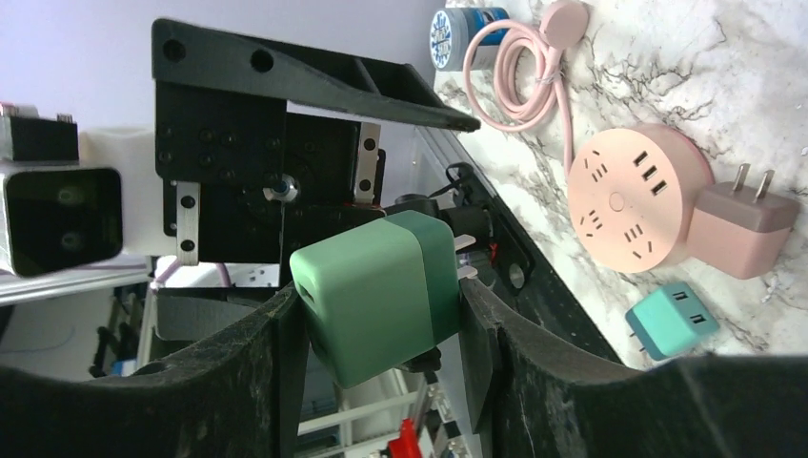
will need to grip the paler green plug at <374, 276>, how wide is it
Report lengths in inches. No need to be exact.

2 inches

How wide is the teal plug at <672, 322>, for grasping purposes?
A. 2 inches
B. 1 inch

A

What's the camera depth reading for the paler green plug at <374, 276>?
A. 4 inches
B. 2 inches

A

